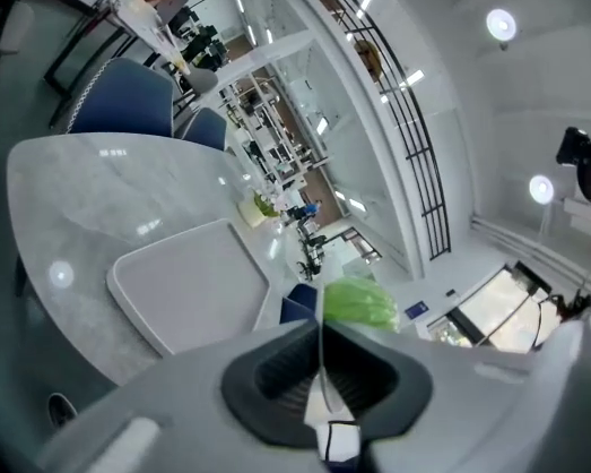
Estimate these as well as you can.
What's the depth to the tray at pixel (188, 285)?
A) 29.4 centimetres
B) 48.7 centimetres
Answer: A
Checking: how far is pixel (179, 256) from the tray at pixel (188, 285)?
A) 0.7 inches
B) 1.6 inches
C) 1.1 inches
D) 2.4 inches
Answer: D
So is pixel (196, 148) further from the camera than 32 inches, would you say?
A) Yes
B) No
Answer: B
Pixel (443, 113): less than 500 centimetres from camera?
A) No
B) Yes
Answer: B
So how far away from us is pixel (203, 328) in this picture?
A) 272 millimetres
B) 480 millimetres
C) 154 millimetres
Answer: A
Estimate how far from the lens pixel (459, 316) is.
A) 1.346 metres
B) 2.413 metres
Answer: B
